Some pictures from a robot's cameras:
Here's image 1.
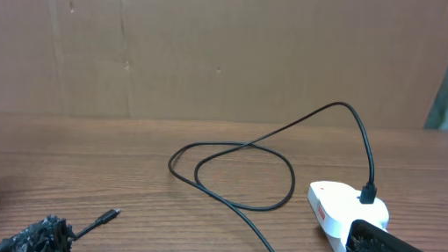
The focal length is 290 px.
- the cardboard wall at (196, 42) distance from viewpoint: 565 mm
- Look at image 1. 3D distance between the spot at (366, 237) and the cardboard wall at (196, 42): 528 mm
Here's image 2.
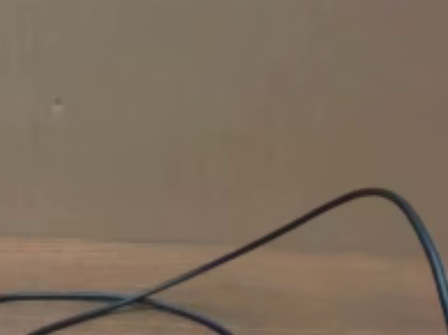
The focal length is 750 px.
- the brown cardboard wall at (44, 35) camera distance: 566 mm
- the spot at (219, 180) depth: 633 mm
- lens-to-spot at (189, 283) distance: 572 mm
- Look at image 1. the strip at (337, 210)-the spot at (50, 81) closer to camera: The strip at (337, 210)
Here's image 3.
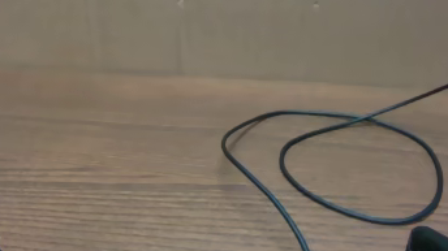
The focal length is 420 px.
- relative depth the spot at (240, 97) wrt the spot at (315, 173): 151 mm
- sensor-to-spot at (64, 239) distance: 351 mm
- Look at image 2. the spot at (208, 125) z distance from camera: 616 mm
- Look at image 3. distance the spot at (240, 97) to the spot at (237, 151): 134 mm
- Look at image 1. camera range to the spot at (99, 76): 587 mm
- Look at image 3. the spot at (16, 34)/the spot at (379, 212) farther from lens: The spot at (16, 34)
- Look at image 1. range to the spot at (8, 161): 447 mm
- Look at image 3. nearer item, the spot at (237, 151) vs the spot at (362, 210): The spot at (362, 210)
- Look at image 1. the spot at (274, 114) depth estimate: 634 mm
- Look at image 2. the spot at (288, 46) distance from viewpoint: 610 mm
